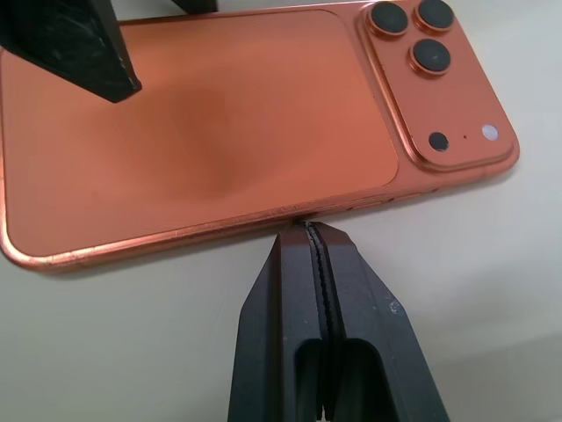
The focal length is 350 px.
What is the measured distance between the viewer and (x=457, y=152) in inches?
4.25

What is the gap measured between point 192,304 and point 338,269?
0.144 feet

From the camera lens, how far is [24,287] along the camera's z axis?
86 mm

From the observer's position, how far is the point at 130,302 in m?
0.09

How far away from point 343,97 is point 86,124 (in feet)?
0.25

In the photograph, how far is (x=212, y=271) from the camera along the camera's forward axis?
0.09 m

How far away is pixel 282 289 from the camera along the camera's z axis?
6.6 cm

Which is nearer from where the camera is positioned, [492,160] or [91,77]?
[91,77]

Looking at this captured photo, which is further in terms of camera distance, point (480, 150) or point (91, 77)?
point (480, 150)

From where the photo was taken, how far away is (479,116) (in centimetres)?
11.4

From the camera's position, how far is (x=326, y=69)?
11.5cm

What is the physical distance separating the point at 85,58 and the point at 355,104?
0.08 m

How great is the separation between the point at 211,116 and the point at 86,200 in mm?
40

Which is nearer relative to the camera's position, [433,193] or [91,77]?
[91,77]

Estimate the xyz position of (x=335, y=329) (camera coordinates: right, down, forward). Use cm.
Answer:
(1.0, 2.1, 6.0)

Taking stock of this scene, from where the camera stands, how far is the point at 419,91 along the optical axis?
0.375 feet

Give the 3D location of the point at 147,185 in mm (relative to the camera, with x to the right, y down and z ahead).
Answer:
(-33, -6, 89)

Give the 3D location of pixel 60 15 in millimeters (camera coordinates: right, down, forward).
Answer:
(-42, -38, 67)

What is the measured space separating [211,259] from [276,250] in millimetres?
20

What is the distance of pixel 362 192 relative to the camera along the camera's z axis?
103 millimetres

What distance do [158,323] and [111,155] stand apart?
1.81 inches
